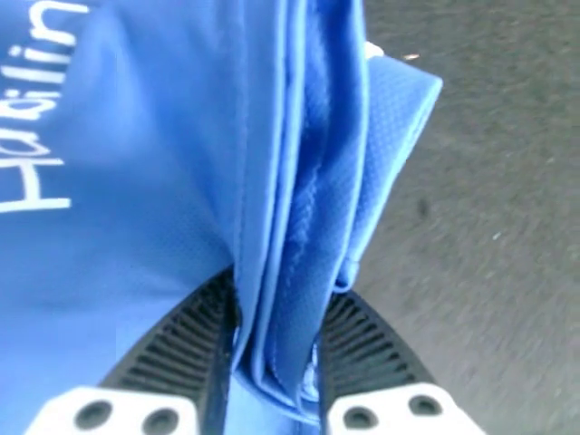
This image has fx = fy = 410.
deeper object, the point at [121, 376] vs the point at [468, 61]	the point at [468, 61]
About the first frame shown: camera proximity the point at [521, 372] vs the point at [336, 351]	the point at [336, 351]
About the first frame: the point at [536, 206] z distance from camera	0.17 m
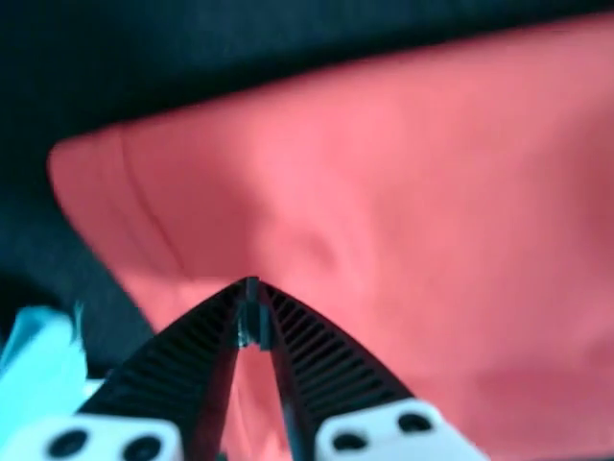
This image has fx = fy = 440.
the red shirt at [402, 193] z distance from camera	0.13 m
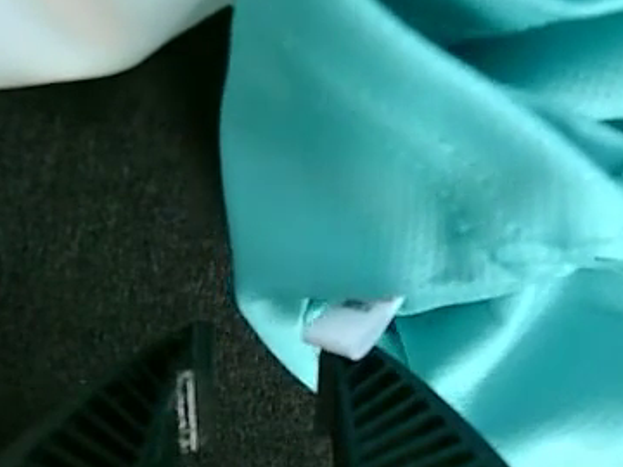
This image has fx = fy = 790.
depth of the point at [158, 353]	0.12 m
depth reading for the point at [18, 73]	0.16 m
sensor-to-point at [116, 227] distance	0.18 m
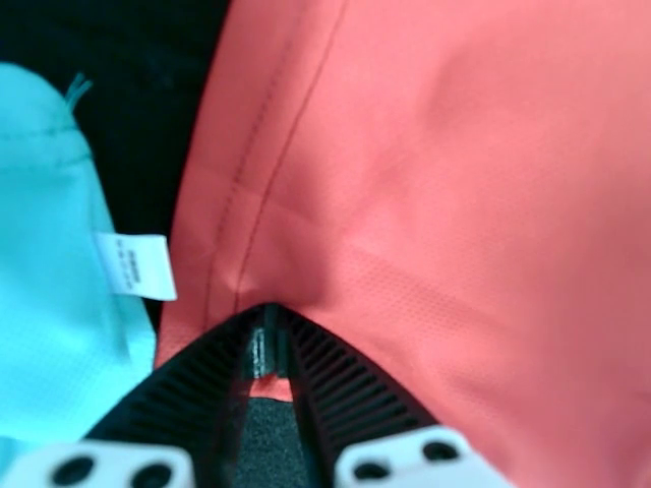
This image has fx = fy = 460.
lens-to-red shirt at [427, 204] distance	0.12 m
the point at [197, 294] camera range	0.13 m
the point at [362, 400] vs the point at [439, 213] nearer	the point at [362, 400]
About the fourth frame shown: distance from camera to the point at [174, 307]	0.13 m
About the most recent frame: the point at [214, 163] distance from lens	0.12 m
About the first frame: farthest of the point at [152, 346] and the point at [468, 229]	the point at [468, 229]
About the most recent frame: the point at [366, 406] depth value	0.09 m
